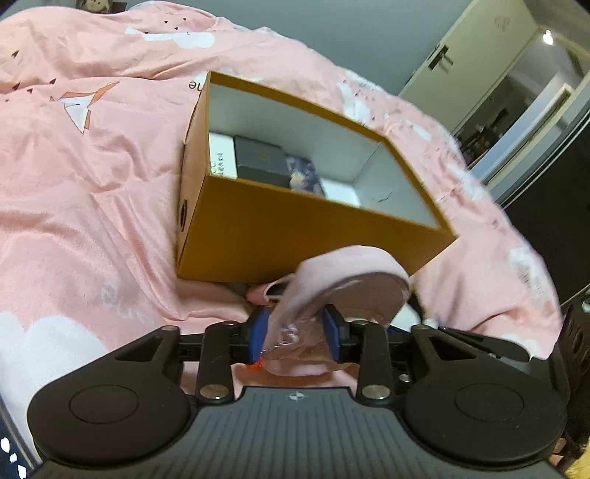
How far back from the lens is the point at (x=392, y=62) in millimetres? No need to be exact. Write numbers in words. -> one thousand six hundred ninety-three millimetres
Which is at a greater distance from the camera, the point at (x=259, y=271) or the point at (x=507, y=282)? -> the point at (x=507, y=282)
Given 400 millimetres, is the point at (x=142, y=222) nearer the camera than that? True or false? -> true
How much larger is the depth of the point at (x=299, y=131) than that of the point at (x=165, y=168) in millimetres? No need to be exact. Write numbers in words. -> eighty-one millimetres
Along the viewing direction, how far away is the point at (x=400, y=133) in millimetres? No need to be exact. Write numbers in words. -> eight hundred four millimetres
